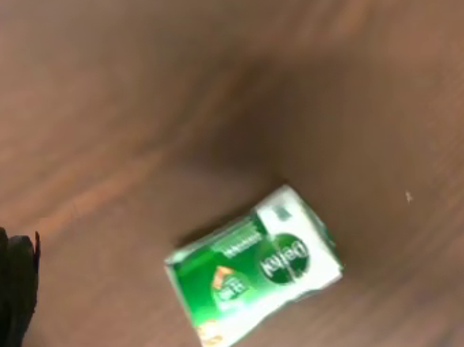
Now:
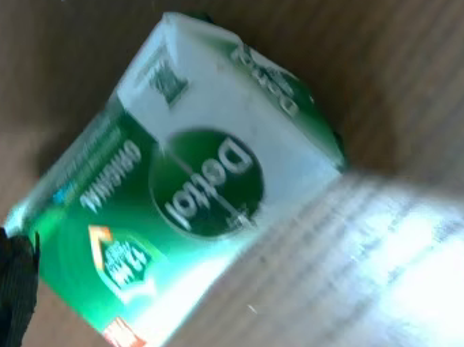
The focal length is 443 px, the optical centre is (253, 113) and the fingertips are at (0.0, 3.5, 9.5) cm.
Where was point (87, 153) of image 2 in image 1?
[237, 232]
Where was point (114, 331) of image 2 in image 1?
[207, 327]
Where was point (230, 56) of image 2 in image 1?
[308, 211]
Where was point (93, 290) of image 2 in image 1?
[206, 300]
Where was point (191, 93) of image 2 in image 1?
[291, 219]
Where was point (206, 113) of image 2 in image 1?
[293, 228]
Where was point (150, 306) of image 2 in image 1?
[234, 315]
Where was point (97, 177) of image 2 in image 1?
[236, 243]
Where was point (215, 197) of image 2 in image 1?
[286, 264]
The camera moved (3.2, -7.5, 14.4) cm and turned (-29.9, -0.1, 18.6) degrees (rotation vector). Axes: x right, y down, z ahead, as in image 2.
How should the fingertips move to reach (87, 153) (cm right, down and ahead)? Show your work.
In image 1: (237, 232)
Lens distortion: small
With the camera's turn undone = (237, 232) rotated by (29.9, 0.1, -18.6) degrees = (239, -2)
Shift in y = -2 − 153 = -155 px
Pixels from centre = -2 − 113 = -115 px
Depth = (focal length × move down − pixels from centre × move ahead) / shift = (443 × (-7.5) − (-115) × 14.4) / (-155) = (-3322.5 − (-1656)) / (-155) = -1666.5 / (-155) = 10.8 cm
Right of the camera = (x − centre x) × depth / focal length = (87 − 253) × 10.8 / 443 = -4.0 cm
Down from the camera = (y − centre y) × depth / focal length = (153 − 113) × 10.8 / 443 = 1.0 cm
From the fingertips = (right, down, depth) − fingertips = (-4.0, 1.0, 10.8) − (0.0, 3.5, 9.5) = (-4.0, -2.5, 1.3) cm
Between the fingers? no
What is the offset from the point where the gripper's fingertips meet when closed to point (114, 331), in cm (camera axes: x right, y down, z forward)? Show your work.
In image 1: (207, 327)
Lens distortion: small
With the camera's turn undone = (207, 327) rotated by (29.9, 0.1, -18.6) degrees = (240, 88)
Shift in y = 88 − 331 = -243 px
Pixels from centre = 88 − 113 = -25 px
Depth = (focal length × move down − pixels from centre × move ahead) / shift = (443 × (-7.5) − (-25) × 14.4) / (-243) = (-3322.5 − (-360)) / (-243) = -2962.5 / (-243) = 12.2 cm
Right of the camera = (x − centre x) × depth / focal length = (114 − 253) × 12.2 / 443 = -3.8 cm
Down from the camera = (y − centre y) × depth / focal length = (331 − 113) × 12.2 / 443 = 6.0 cm
From the fingertips = (right, down, depth) − fingertips = (-3.8, 6.0, 12.2) − (0.0, 3.5, 9.5) = (-3.8, 2.5, 2.7) cm
Between the fingers? no
